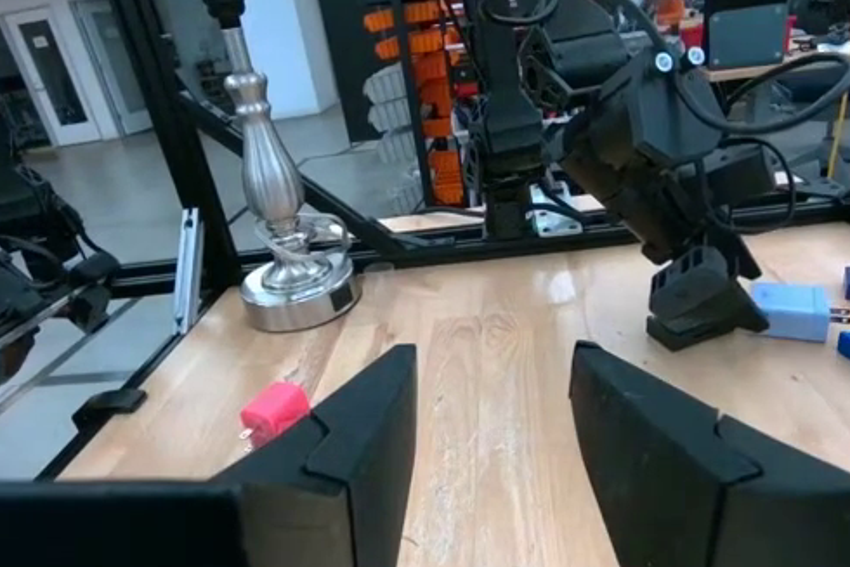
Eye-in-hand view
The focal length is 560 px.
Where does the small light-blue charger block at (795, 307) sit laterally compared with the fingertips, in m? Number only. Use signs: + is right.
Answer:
0.254
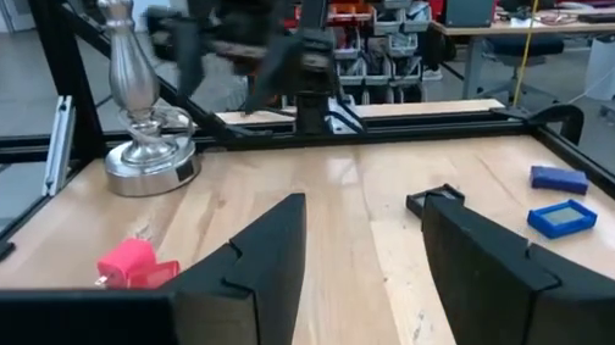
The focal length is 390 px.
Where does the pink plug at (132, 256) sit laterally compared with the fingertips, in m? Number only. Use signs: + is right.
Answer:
-0.188
